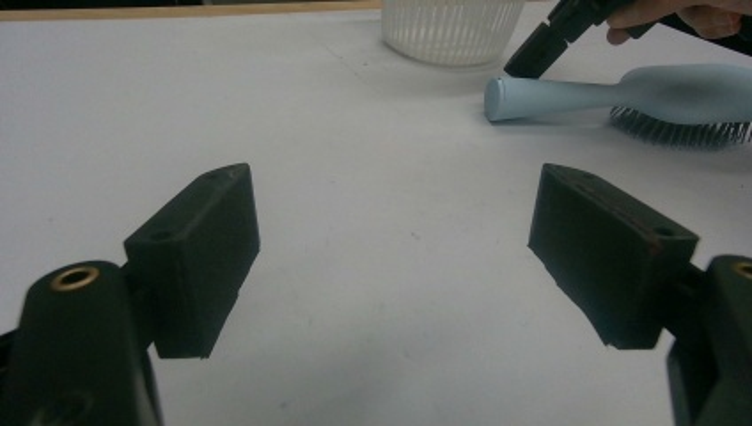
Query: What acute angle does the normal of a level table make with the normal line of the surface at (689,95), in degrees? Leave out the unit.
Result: 17
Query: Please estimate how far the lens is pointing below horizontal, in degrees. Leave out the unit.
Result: 42
